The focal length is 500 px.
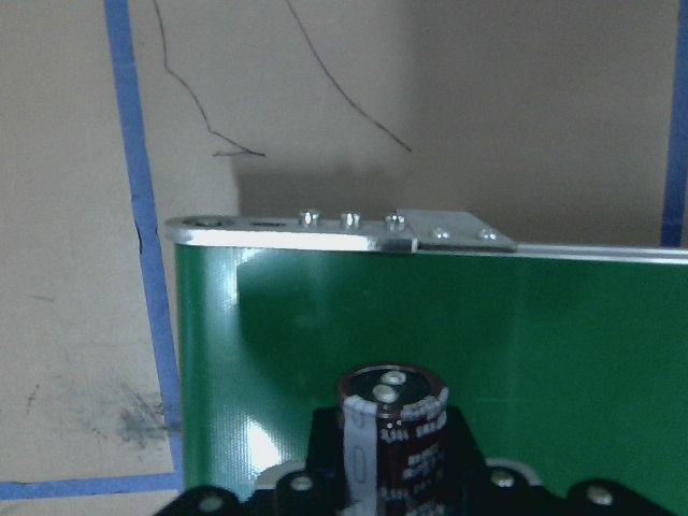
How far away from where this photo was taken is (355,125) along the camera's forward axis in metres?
0.220

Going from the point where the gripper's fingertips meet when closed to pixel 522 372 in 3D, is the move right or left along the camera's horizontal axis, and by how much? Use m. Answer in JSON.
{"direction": "right", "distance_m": 0.048}

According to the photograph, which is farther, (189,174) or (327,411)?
(189,174)

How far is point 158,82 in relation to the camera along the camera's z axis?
215mm

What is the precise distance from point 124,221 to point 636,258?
0.209 m

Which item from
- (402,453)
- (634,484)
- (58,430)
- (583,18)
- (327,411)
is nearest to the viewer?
(402,453)

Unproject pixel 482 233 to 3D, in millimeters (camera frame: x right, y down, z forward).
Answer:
(46, -8, 171)

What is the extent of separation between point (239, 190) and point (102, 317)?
9.1 centimetres

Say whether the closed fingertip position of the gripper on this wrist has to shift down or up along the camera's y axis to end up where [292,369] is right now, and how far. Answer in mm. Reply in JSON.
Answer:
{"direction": "up", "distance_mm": 21}

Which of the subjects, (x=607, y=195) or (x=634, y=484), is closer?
(x=634, y=484)

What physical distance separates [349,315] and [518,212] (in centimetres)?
10.9

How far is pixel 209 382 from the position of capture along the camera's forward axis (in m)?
0.168

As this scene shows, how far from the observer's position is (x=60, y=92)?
0.705 ft

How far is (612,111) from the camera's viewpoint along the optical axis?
220mm

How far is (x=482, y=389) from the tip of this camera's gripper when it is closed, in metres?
0.038

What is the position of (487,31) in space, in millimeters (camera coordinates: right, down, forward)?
(59, -96, 212)

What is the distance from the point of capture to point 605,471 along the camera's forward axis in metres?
0.179

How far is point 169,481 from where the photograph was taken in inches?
10.18

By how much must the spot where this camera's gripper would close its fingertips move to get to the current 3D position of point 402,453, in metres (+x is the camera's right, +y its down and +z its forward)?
(0.002, -0.009, -0.035)

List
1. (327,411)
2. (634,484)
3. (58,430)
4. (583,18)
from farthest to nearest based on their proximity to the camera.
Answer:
(58,430) → (583,18) → (634,484) → (327,411)

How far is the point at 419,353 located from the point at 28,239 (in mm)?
187

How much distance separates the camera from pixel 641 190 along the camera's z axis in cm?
22.8

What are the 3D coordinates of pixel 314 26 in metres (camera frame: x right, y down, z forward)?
(-0.015, -0.098, 0.211)

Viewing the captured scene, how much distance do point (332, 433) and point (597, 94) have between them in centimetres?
18.4

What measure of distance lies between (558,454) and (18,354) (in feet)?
0.806

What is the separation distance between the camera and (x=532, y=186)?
0.227 m
